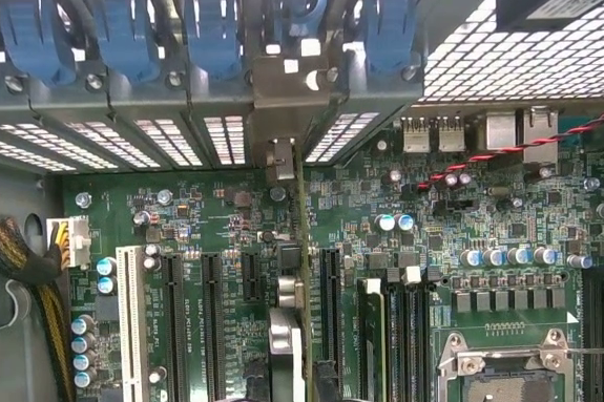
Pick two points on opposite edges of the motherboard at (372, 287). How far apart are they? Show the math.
True size ≈ 26.5 cm
Edges: (90, 266), (582, 303)
Size in the image = √((582 − 90)² + (303 − 266)²) = 493 px
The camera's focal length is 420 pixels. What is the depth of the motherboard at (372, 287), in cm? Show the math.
Depth = focal length × true size / size in the image = 420 × 26.5 / 493 = 22.6 cm
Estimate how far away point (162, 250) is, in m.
0.215
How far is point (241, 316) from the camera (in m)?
0.218
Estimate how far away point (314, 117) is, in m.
0.125
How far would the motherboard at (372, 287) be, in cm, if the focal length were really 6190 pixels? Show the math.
Depth = focal length × true size / size in the image = 6190 × 26.5 / 493 = 332.7 cm
